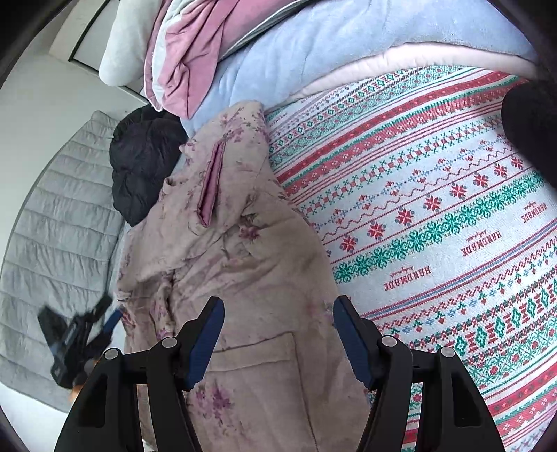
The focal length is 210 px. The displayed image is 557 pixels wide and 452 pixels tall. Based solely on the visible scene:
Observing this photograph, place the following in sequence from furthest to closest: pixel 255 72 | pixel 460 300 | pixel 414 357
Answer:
pixel 255 72 → pixel 460 300 → pixel 414 357

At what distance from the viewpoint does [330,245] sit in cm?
21.5

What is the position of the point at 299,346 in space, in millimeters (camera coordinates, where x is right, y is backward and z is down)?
(17, -167, 89)

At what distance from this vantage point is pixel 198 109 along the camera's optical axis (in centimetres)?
34.7

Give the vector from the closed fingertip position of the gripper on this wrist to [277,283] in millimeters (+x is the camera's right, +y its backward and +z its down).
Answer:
(-3, -73, 4)

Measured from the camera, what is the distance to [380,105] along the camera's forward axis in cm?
22.1

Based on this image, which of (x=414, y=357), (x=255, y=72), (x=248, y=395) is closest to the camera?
(x=414, y=357)

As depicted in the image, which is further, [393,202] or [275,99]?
[275,99]

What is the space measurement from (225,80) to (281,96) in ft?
0.369

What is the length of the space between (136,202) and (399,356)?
0.771 m

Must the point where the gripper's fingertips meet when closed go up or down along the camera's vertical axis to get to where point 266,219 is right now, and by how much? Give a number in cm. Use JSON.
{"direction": "up", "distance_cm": 6.0}

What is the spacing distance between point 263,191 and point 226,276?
4.21 inches

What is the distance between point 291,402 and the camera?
0.493ft

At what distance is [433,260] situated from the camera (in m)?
0.145

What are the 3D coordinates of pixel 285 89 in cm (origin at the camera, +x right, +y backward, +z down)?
(1.0, -29.4, -25.5)

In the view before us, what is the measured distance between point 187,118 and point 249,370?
453mm

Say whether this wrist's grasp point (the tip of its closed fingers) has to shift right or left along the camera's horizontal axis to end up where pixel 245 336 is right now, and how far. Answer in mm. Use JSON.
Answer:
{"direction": "left", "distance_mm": 36}

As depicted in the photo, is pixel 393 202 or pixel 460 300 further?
pixel 393 202

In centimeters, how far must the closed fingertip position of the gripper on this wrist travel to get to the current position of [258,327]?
8.9

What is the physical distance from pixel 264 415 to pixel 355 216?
220 mm

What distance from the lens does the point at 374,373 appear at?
60mm

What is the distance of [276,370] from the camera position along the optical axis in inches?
6.76

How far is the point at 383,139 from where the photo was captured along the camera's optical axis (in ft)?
0.682

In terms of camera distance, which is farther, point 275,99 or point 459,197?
point 275,99

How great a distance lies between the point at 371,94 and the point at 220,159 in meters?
0.247

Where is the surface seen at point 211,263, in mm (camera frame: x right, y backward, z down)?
(-91, -276, 29)

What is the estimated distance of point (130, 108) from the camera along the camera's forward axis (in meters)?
1.119
